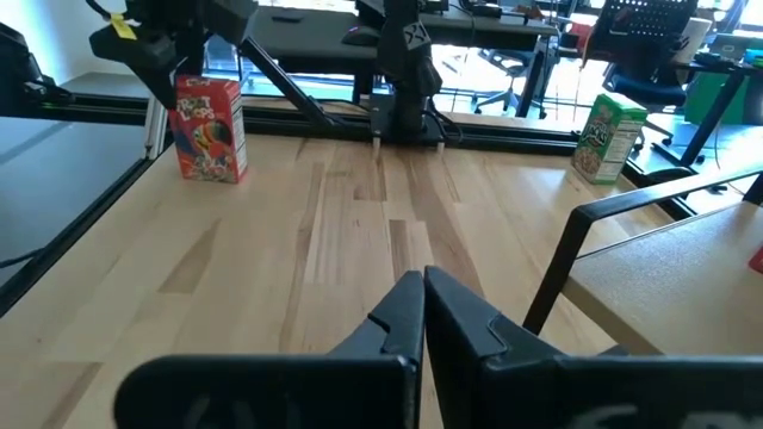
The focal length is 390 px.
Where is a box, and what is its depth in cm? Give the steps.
Pixel: (618, 114)
Endpoints: (587, 177), (627, 97)
Size in the image = √((627 − 587)² + (177 − 97)²) = 89 px
True size ≈ 12.9 cm
Depth = focal length × true size / size in the image = 390 × 12.9 / 89 = 56.5 cm
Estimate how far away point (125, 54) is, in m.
0.329
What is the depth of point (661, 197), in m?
0.194
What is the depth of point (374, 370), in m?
0.036
